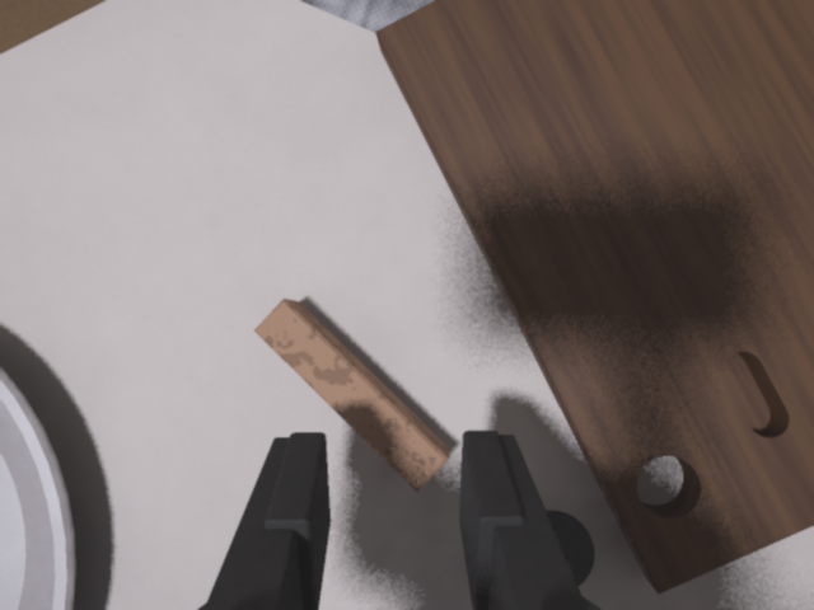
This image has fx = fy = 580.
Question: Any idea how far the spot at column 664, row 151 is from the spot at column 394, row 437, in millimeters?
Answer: ~103 millimetres

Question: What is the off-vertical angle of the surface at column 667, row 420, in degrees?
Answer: ~90 degrees

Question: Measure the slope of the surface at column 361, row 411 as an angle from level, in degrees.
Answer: ~0 degrees

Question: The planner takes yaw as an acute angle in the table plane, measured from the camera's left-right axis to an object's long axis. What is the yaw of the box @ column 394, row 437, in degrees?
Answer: ~43 degrees

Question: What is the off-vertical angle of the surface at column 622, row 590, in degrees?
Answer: ~90 degrees

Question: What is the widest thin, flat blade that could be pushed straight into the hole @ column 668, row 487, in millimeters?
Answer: ~16 millimetres

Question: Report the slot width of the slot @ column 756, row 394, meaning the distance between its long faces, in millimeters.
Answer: ~10 millimetres

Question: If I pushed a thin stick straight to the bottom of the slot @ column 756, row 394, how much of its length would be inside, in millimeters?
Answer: ~9 millimetres

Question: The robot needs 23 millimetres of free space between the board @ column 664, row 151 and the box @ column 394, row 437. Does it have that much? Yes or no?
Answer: yes

